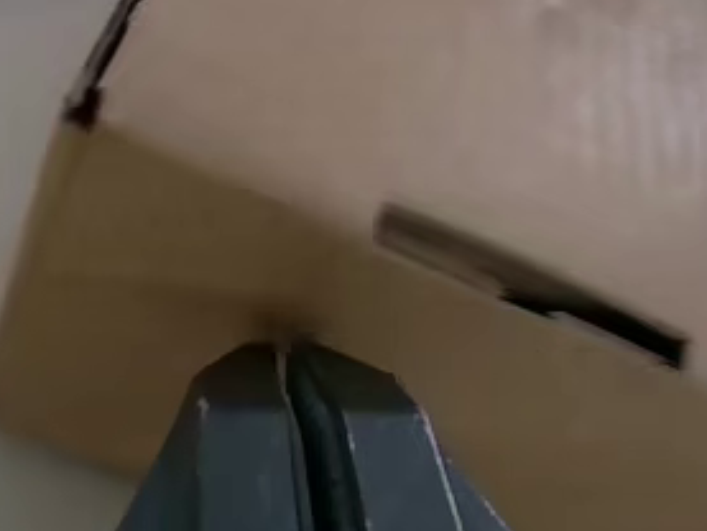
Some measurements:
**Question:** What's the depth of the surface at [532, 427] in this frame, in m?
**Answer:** 0.103 metres

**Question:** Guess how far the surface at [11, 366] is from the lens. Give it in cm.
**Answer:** 10.4 centimetres

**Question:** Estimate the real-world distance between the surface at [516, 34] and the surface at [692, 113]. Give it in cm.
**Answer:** 2.3 centimetres

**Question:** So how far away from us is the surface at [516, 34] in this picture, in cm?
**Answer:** 11.8 centimetres

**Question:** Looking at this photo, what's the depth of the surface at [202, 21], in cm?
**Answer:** 9.3 centimetres

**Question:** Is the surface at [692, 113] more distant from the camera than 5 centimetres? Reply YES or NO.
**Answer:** YES

